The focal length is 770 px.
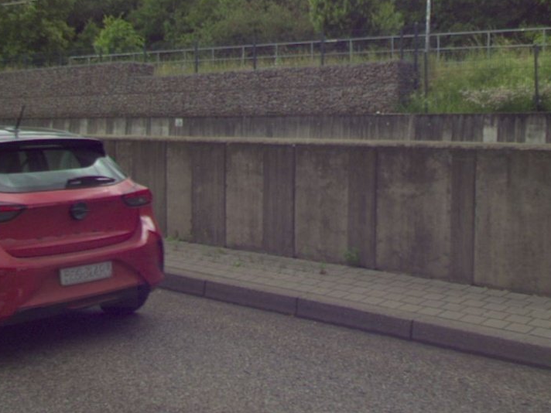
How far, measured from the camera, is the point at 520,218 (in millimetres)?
5554

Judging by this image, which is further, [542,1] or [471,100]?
[542,1]

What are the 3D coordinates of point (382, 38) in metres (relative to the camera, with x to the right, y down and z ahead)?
(4.00, -6.10, 28.21)

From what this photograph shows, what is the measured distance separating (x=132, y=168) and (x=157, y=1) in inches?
2149

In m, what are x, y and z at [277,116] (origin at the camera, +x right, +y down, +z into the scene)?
(0.06, -2.17, 18.93)

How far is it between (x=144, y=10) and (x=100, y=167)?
5843 cm

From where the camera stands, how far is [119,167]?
4.16m

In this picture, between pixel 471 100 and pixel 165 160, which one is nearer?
pixel 165 160

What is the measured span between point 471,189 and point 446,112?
37.3 feet

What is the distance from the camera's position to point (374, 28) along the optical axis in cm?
2642

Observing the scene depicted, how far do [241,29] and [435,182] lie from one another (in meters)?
40.4

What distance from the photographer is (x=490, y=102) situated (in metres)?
15.5

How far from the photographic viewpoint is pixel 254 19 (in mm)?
44362

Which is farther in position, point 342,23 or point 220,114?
point 342,23

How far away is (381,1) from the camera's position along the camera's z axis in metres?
27.1

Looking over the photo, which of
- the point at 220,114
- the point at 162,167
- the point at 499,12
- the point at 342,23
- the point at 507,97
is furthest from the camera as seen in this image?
the point at 499,12

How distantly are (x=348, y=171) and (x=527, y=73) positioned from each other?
37.3 feet

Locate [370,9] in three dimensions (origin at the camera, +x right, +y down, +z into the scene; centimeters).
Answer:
(334, -672, 2649)

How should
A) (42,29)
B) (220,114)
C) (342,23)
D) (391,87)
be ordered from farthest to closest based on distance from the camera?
(42,29) > (342,23) > (220,114) > (391,87)

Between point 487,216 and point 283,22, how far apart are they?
4247 centimetres

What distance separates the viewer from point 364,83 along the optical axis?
58.2 feet

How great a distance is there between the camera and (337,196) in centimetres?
663

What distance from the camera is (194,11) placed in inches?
2155
